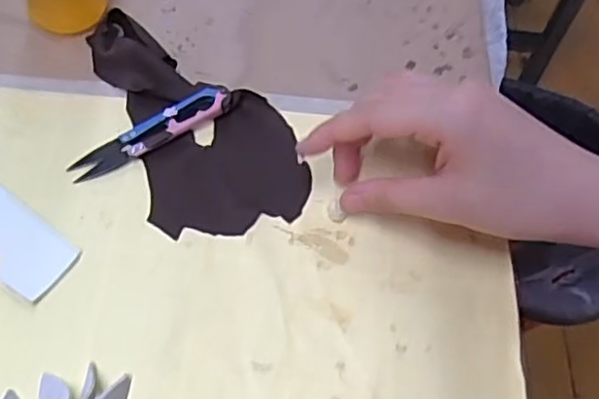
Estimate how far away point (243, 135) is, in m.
0.376
